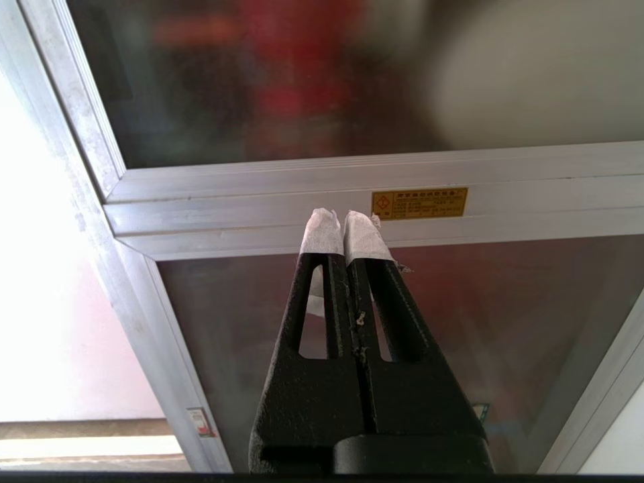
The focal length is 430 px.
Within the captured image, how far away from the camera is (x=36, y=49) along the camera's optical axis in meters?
0.324

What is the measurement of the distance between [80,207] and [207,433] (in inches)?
16.96

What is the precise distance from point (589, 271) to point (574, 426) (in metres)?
0.370

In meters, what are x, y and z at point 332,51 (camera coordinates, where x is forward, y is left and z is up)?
(0.336, -0.007, 0.147)

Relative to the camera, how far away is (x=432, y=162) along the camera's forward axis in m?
0.396

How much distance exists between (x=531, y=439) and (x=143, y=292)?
66.2 centimetres

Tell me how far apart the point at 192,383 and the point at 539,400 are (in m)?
0.508

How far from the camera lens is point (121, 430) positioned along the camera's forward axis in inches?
41.22

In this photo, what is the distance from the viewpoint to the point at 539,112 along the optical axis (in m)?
0.371

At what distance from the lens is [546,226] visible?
441 mm

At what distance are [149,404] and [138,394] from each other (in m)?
0.047

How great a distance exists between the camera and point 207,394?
61.3cm

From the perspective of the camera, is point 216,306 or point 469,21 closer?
point 469,21

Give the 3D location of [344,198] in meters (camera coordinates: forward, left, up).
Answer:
(0.415, -0.020, 0.042)

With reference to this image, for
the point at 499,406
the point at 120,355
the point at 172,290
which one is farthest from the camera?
the point at 120,355

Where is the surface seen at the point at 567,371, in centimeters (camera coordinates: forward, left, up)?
(61.0, -33.7, -17.9)

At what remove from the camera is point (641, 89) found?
36.3 centimetres

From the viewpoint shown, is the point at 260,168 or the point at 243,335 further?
the point at 243,335

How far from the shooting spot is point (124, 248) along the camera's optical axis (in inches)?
17.57

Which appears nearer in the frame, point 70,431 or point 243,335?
point 243,335

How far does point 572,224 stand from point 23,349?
1.009 metres

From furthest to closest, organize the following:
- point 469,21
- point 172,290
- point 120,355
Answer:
point 120,355
point 172,290
point 469,21

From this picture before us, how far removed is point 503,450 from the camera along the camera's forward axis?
29.76 inches
